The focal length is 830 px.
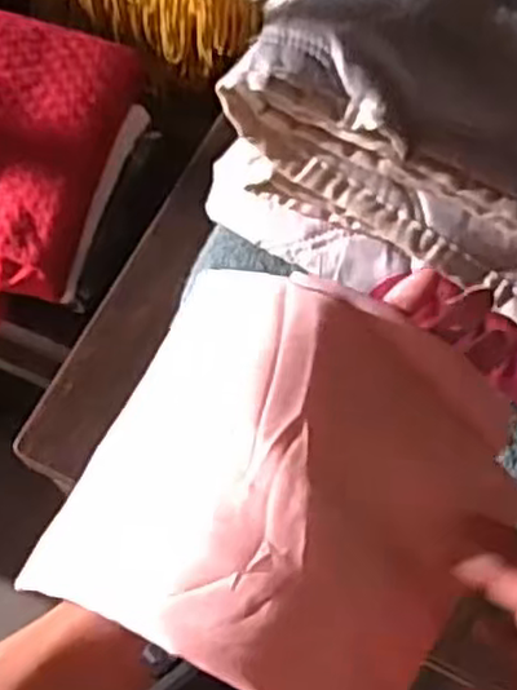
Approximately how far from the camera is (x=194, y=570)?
369mm

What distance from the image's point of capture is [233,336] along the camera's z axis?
45.1cm

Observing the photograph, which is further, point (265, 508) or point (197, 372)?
point (197, 372)

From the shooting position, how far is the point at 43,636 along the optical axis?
37.4 centimetres

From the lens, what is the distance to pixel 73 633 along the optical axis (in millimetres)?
377

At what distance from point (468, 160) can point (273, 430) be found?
23.9cm

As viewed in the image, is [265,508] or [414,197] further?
[414,197]

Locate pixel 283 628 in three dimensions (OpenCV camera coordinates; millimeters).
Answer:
(11, 126, 352)

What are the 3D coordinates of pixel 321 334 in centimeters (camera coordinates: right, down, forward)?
(3.3, -0.3, 43.3)

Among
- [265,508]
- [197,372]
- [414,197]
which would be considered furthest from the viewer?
[414,197]

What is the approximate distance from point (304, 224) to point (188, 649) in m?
0.317

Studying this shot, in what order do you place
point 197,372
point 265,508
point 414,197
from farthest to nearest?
1. point 414,197
2. point 197,372
3. point 265,508

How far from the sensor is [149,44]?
953mm

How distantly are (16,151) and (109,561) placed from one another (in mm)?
508

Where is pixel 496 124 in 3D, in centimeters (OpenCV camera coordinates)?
(14.9, -13.1, 54.7)

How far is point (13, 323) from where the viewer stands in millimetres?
871

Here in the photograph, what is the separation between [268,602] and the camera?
354 millimetres

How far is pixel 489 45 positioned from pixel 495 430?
0.255 metres

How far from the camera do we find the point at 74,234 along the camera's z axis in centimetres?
80.5

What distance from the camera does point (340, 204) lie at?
54.6cm

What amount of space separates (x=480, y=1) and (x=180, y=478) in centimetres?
36.8

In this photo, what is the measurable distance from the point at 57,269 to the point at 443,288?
398 millimetres
